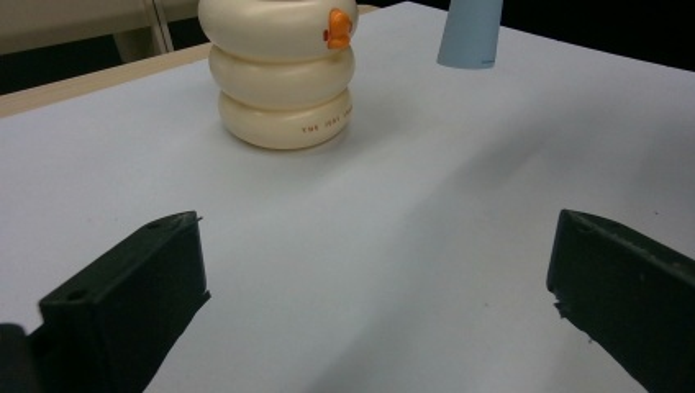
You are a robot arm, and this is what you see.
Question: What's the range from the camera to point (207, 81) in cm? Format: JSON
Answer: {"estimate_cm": 34.5}

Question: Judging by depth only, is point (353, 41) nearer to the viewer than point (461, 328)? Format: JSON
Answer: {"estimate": false}

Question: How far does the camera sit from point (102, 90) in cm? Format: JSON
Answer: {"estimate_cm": 32.3}

